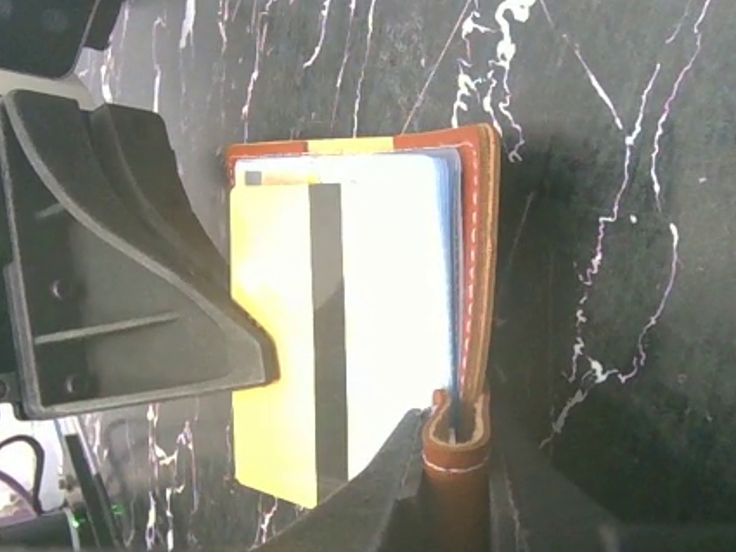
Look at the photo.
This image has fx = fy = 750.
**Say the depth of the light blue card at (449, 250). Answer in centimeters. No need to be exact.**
About 14 centimeters.

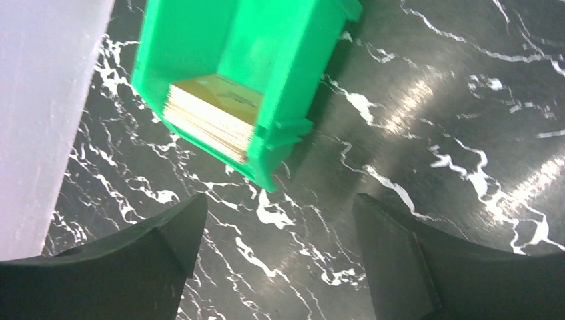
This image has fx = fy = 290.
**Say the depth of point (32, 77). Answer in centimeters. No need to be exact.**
About 32 centimeters.

